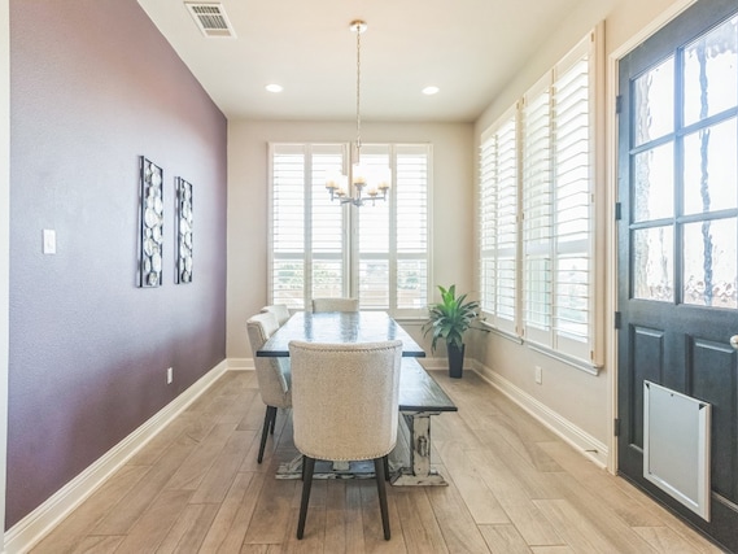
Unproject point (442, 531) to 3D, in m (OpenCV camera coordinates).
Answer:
(0.33, 1.15, 1.88)

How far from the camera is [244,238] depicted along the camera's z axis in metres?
4.89

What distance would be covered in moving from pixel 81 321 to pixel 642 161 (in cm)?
310

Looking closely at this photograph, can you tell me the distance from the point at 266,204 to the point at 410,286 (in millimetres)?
1984

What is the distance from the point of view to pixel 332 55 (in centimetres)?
338

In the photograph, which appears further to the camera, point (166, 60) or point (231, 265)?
point (231, 265)

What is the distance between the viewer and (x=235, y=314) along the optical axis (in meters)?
4.87

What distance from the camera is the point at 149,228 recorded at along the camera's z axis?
2.85 meters

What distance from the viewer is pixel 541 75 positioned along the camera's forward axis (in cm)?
334

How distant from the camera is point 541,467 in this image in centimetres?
251

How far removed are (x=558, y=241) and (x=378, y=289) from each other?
2319 millimetres

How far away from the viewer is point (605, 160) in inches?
100.0

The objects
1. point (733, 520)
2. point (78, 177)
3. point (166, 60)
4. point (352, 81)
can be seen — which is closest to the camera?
point (733, 520)

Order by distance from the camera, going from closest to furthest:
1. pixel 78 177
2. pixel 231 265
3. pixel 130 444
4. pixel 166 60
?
pixel 78 177
pixel 130 444
pixel 166 60
pixel 231 265

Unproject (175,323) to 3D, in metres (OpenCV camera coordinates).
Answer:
(-1.60, 0.39, 3.36)

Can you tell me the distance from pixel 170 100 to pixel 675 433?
3.94m

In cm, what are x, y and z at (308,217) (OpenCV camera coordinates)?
(-73, -71, 487)

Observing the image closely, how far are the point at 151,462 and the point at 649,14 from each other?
12.4 feet

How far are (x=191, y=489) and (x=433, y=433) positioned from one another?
64.6 inches

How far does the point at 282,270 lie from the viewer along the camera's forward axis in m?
4.88

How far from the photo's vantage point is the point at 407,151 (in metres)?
4.97

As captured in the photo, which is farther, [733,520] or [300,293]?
[300,293]

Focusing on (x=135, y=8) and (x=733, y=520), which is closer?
(x=733, y=520)
